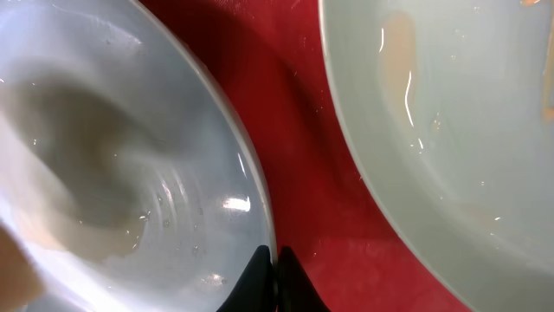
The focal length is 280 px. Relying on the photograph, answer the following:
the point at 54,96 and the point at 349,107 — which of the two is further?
the point at 54,96

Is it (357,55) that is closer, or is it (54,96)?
(357,55)

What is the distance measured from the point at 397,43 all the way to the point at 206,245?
3.78 inches

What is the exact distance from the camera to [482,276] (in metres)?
0.09

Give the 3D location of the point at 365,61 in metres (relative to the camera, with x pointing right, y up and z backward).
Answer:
(0.026, 0.027, -0.081)

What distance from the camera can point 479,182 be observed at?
0.08m

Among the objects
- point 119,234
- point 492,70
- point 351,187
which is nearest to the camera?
point 492,70

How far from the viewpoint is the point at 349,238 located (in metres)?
0.10

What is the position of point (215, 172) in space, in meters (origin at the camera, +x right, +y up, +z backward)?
(-0.021, -0.006, -0.102)

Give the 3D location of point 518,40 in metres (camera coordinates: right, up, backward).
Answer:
(0.060, 0.028, -0.069)

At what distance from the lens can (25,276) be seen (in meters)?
0.13

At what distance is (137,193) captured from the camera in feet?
0.37

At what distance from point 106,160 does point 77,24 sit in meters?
0.05

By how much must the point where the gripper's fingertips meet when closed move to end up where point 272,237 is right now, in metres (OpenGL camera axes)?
(-0.001, 0.004, -0.009)

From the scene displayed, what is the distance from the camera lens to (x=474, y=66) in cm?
7.2

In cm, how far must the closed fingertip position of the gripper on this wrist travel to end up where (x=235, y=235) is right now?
1.9

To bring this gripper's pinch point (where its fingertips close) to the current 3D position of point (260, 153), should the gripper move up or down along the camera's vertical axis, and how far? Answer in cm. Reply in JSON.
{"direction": "up", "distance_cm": 3.5}

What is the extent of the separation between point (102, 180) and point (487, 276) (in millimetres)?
143

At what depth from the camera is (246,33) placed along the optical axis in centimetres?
9.1

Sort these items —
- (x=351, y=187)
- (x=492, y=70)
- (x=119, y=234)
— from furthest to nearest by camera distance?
(x=119, y=234)
(x=351, y=187)
(x=492, y=70)

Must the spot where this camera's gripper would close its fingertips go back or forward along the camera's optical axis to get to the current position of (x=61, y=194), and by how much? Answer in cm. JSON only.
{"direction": "forward", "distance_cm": 2.7}

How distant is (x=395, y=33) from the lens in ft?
0.25

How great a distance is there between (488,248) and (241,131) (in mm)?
85

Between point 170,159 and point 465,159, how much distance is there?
0.10 meters

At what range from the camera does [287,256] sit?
82 mm

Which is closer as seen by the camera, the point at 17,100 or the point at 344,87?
the point at 344,87

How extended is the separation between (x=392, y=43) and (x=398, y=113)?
0.065ft
